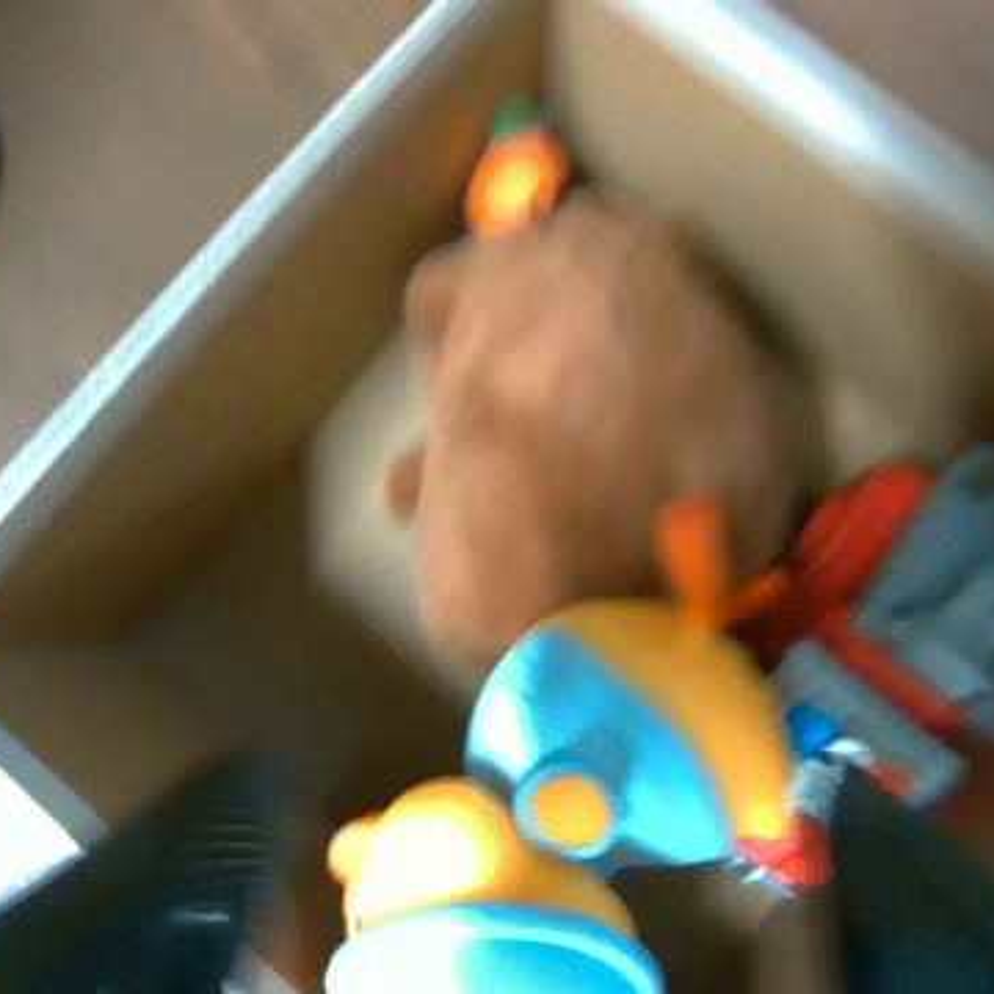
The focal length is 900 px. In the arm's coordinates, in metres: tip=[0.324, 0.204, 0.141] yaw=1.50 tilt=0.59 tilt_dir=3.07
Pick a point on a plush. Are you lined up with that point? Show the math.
Plush: pixel (603, 382)
Going straight down, the gripper lands at: (529, 774)
Error right in the picture ~ 0.013 m
Error up in the picture ~ 0.066 m
Picture right, in the arm's axes = (cos(yaw), sin(yaw)) = (cos(1.50), sin(1.50)) = (0.071, 0.997)
Picture up, in the arm's axes = (-sin(yaw), cos(yaw)) = (-0.997, 0.071)
Move = error right * picture right + error up * picture up = 0.013 * (0.071, 0.997) + 0.066 * (-0.997, 0.071) = (-0.065, 0.018) m
Goal = tip + move = (0.324, 0.204) + (-0.065, 0.018) = (0.259, 0.222) m
Length of the move = sqrt((-0.065)**2 + 0.018**2) = 0.067 m
Lined up (within 0.02 m)? 0.067 >= 0.02, so no
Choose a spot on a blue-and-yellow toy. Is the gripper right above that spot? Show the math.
Blue-and-yellow toy: pixel (628, 746)
Going straight down, the gripper lands at: (529, 774)
Error right in the picture ~ 0.015 m
Error up in the picture ~ 0.003 m
Picture right, in the arm's axes = (cos(yaw), sin(yaw)) = (cos(1.50), sin(1.50)) = (0.071, 0.997)
Picture up, in the arm's axes = (-sin(yaw), cos(yaw)) = (-0.997, 0.071)
Move = error right * picture right + error up * picture up = 0.015 * (0.071, 0.997) + 0.003 * (-0.997, 0.071) = (-0.002, 0.015) m
Goal = tip + move = (0.324, 0.204) + (-0.002, 0.015) = (0.322, 0.219) m
Length of the move = sqrt((-0.002)**2 + 0.015**2) = 0.015 m
Lined up (within 0.02 m)? 0.015 < 0.02, so yes
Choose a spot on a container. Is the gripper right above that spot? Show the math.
Container: pixel (147, 617)
Going straight down, the gripper lands at: (529, 774)
Error right in the picture ~ -0.100 m
Error up in the picture ~ 0.025 m
Picture right, in the arm's axes = (cos(yaw), sin(yaw)) = (cos(1.50), sin(1.50)) = (0.071, 0.997)
Picture up, in the arm's axes = (-sin(yaw), cos(yaw)) = (-0.997, 0.071)
Move = error right * picture right + error up * picture up = -0.100 * (0.071, 0.997) + 0.025 * (-0.997, 0.071) = (-0.032, -0.098) m
Goal = tip + move = (0.324, 0.204) + (-0.032, -0.098) = (0.292, 0.106) m
Length of the move = sqrt((-0.032)**2 + (-0.098)**2) = 0.103 m
Lined up (within 0.02 m)? 0.103 >= 0.02, so no
